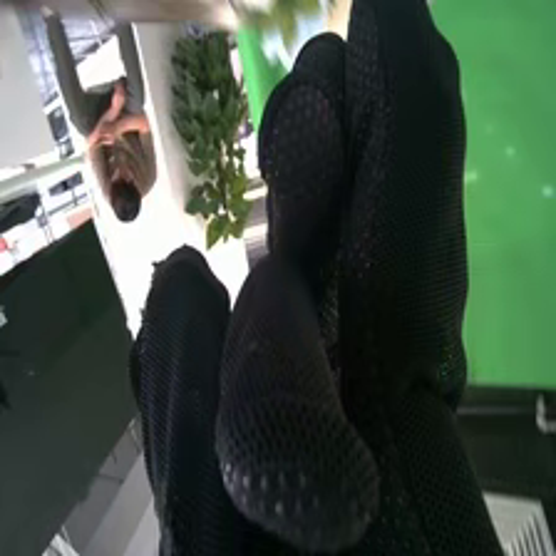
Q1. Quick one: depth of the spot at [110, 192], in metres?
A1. Depth: 1.968 m.

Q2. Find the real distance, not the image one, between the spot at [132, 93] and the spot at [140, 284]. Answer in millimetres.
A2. ~1618 mm

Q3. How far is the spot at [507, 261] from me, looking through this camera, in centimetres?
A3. Approximately 119.4 cm.

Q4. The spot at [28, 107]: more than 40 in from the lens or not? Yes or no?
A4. yes

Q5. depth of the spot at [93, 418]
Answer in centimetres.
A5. Around 74.4 cm.

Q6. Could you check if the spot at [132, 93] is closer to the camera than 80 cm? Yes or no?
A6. no

